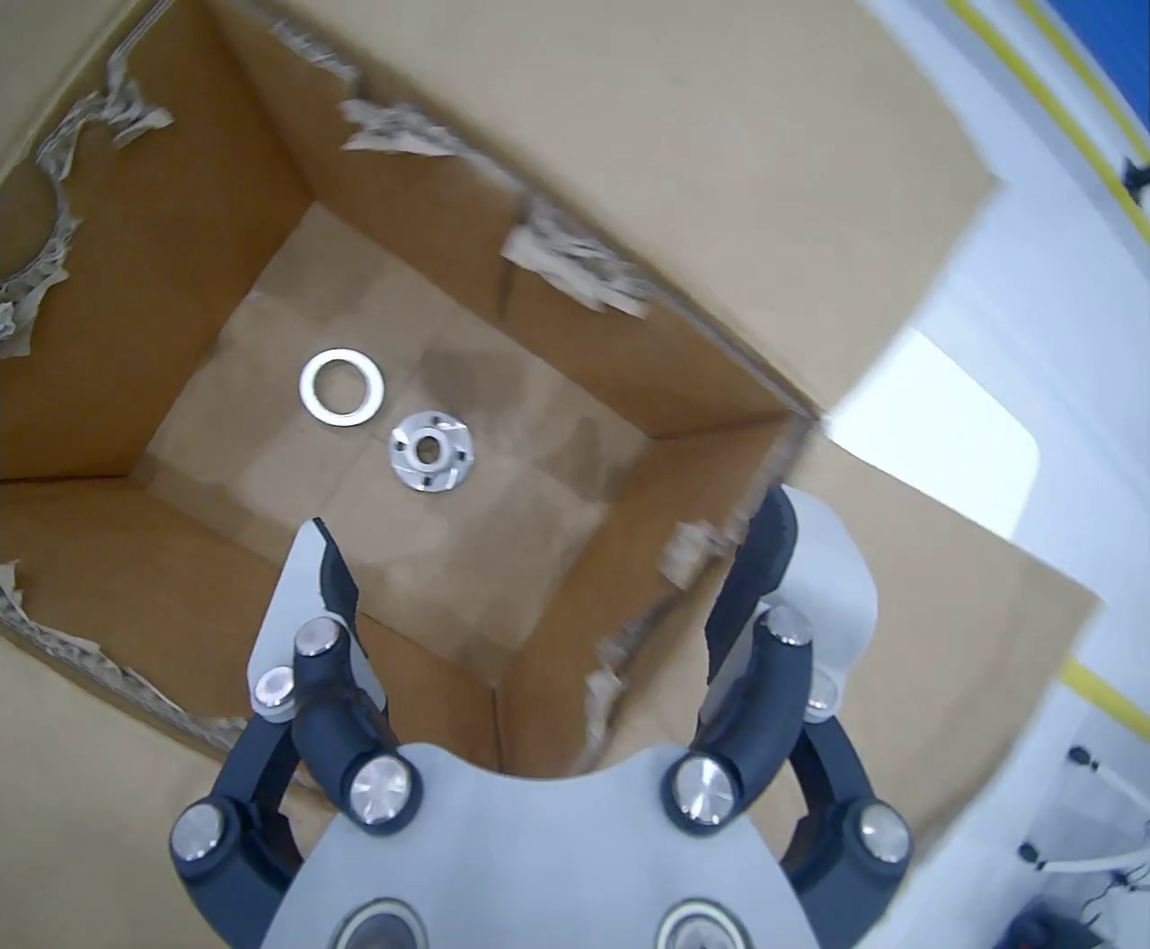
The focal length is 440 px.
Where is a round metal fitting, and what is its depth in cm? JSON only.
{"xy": [433, 453], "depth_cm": 30.7}
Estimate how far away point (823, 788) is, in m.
0.074
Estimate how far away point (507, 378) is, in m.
0.316
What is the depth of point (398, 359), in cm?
30.0
